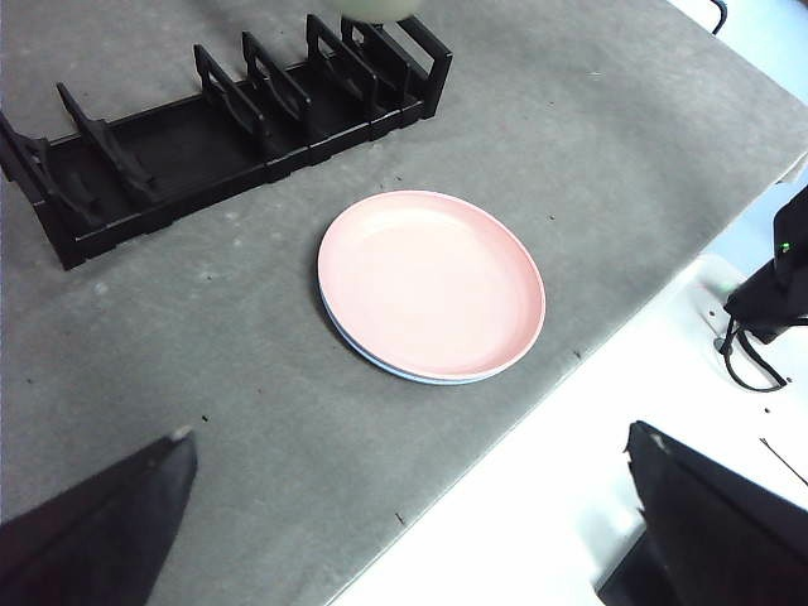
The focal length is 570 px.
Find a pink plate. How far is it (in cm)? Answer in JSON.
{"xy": [427, 280], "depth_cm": 52.1}
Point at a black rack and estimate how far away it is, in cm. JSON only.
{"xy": [102, 186], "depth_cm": 49.3}
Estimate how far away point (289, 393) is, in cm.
44.5
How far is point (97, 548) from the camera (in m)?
0.090
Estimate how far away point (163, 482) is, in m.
0.108
